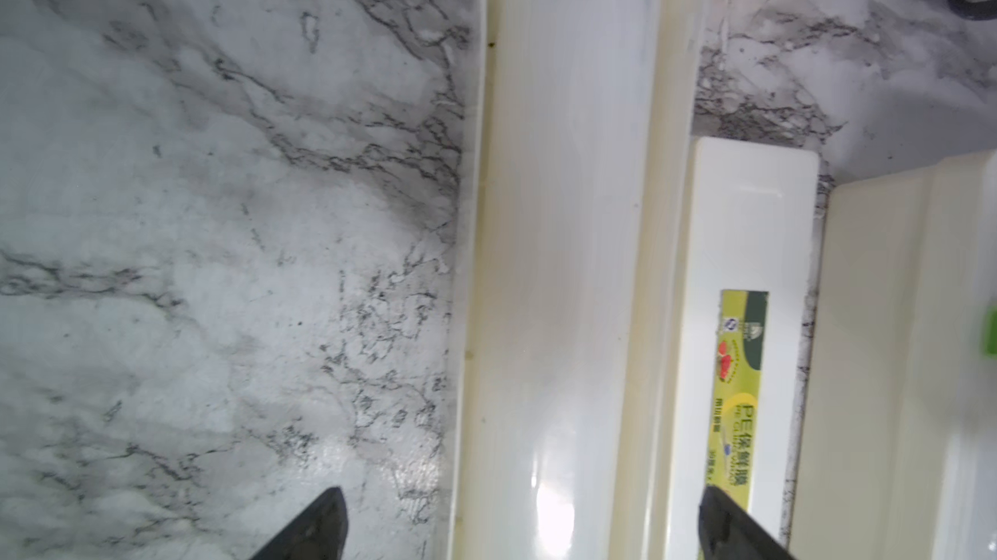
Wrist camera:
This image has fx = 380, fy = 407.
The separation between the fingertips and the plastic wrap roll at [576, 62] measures 12.0 centimetres.
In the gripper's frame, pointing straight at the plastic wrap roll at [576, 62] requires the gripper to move up.
